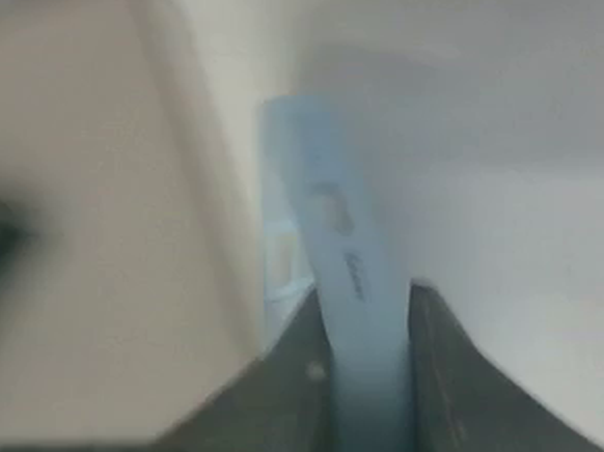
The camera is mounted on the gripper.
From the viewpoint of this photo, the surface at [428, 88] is 15.8 centimetres away.
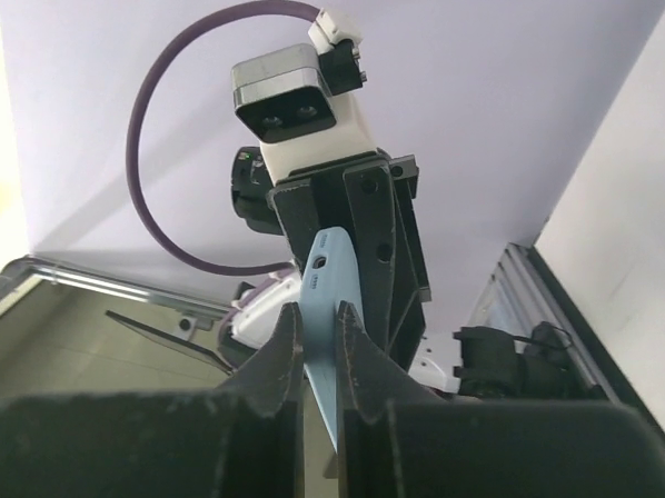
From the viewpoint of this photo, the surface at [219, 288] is 89.7 centimetres away.
